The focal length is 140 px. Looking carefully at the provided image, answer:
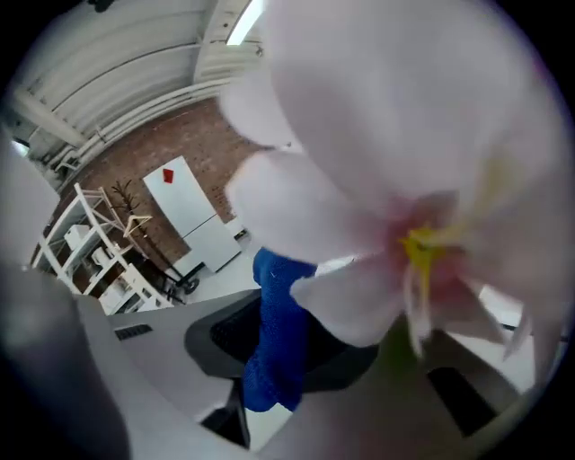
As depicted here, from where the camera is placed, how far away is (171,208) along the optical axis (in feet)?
4.277

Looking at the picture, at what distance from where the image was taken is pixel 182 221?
140.5cm

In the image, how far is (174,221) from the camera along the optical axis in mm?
1349

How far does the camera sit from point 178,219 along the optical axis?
1.371 meters

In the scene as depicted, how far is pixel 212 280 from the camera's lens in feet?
5.524

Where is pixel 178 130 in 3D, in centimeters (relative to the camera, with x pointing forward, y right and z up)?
(154.3, -171.0, 153.6)

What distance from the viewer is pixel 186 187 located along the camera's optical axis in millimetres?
1367

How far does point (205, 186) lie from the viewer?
6.501 ft

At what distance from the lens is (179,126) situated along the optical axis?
1.532 m

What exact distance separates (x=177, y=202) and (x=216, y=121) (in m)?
1.634

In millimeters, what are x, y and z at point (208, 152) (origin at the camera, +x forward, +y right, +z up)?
(1907, -1276, 1243)

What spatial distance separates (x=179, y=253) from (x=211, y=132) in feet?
6.872

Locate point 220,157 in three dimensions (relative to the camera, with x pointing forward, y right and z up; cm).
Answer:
(203.7, -111.3, 118.6)

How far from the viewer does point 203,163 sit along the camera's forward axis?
1896 mm
